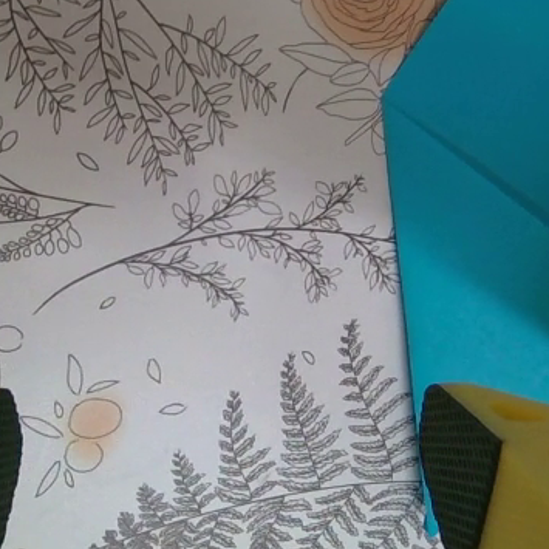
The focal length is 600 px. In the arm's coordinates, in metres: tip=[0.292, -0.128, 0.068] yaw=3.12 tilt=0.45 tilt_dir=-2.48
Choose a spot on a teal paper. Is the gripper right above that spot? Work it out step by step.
Teal paper: at (540, 109)
Spot straight below the gripper: (135, 298)
Offset right in the picture ~ 0.108 m
Offset up in the picture ~ 0.042 m
Picture right, in the arm's axes = (cos(yaw), sin(yaw)) = (cos(3.12), sin(3.12)) = (-1.000, 0.022)
Picture up, in the arm's axes = (-sin(yaw), cos(yaw)) = (-0.022, -1.000)
Move = offset right * picture right + offset up * picture up = 0.108 * (-1.000, 0.022) + 0.042 * (-0.022, -1.000) = (-0.109, -0.040) m
Target = tip + move = (0.292, -0.128) + (-0.109, -0.040) = (0.183, -0.168) m
Distance to move = sqrt((-0.109)**2 + (-0.040)**2) = 0.116 m
Lined up (within 0.02 m)? 0.116 >= 0.02, so no
